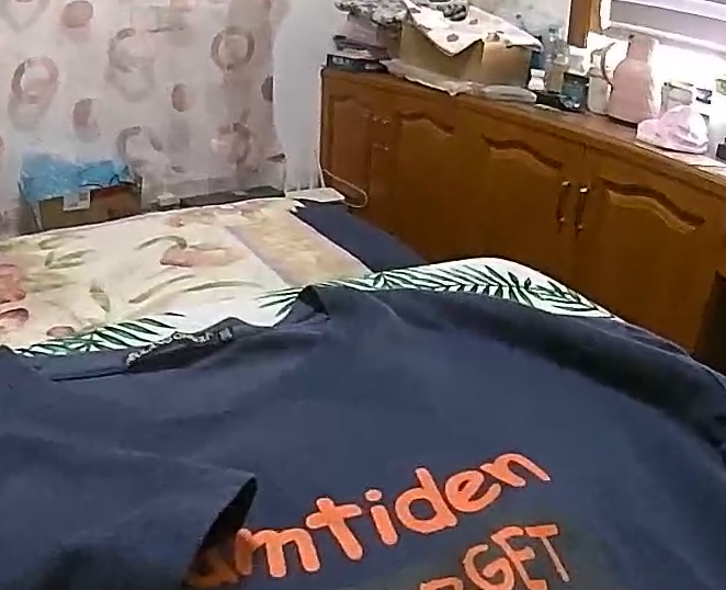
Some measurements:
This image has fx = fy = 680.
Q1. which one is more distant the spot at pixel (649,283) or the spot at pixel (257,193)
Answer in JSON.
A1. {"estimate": "spot at pixel (257,193)"}

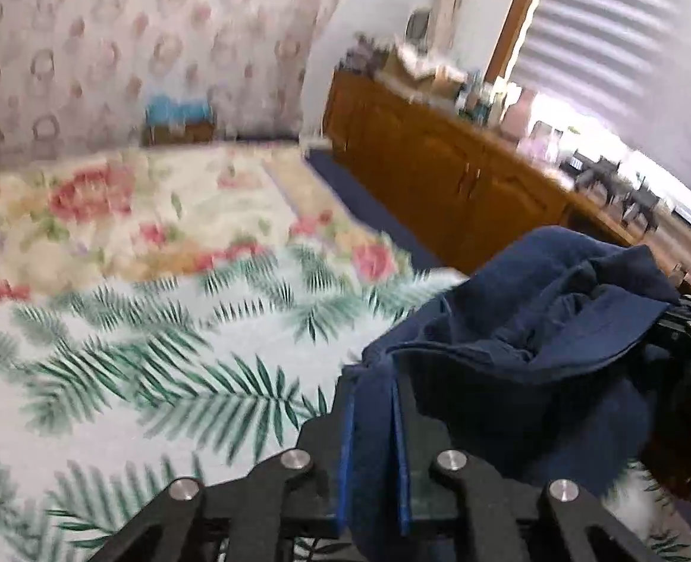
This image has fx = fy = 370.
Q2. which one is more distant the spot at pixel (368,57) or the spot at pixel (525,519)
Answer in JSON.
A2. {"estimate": "spot at pixel (368,57)"}

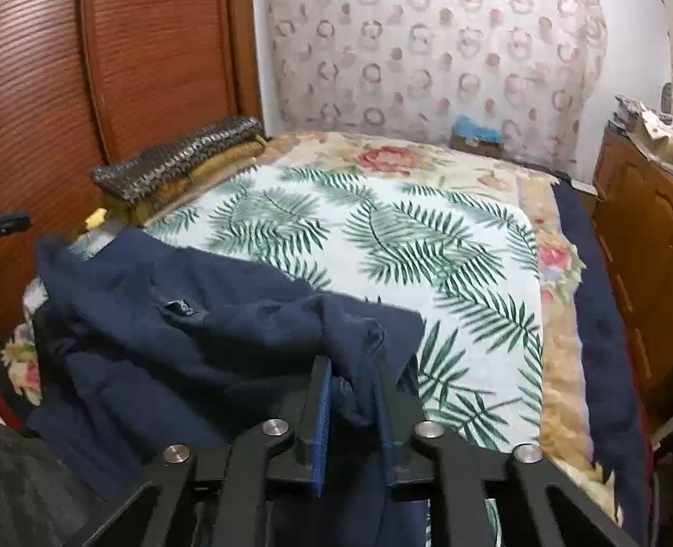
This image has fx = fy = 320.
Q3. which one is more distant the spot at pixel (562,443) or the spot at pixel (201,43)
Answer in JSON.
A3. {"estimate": "spot at pixel (201,43)"}

